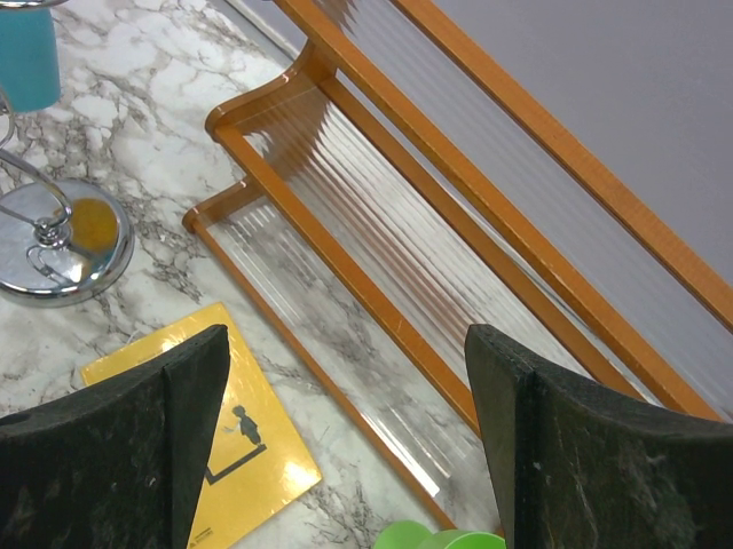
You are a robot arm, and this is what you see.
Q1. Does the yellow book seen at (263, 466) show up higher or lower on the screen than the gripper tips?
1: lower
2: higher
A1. 1: lower

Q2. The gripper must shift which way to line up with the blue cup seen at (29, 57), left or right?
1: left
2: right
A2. 1: left

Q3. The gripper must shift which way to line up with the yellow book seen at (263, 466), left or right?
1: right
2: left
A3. 2: left

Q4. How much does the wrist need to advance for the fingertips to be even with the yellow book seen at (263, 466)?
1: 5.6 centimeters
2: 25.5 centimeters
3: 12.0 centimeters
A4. 1: 5.6 centimeters

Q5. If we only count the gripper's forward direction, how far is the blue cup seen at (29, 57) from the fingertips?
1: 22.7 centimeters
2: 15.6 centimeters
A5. 1: 22.7 centimeters

